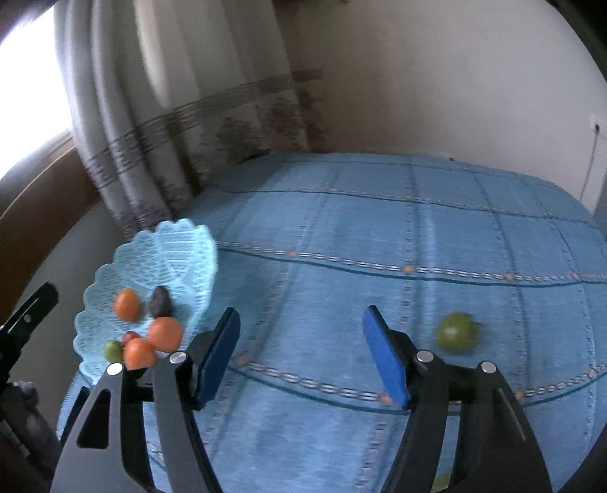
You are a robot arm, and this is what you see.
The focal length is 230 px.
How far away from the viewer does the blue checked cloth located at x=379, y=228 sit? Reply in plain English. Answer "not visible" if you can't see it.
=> Maybe 268 millimeters.
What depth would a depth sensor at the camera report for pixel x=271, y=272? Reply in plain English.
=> Close to 251 millimeters.
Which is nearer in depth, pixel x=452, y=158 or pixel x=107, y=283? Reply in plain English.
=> The nearer one is pixel x=107, y=283.
